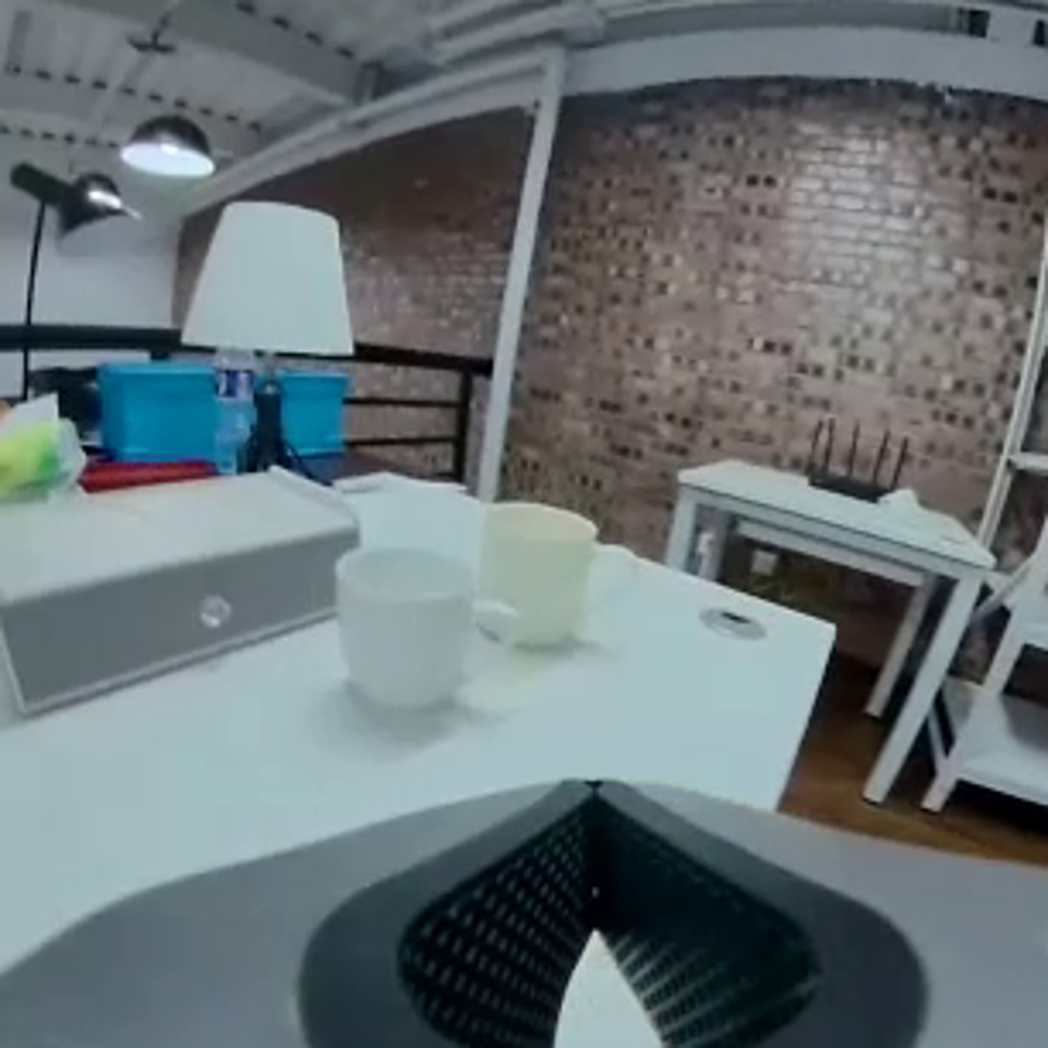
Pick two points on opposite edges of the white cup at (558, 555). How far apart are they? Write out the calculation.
Real size ≈ 11.1 cm
Opposite edges: (558, 508), (558, 642)
Size in pixels = 642 − 508 = 134 px
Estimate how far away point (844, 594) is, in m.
1.899
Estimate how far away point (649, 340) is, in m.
2.163
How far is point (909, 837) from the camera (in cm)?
112.0
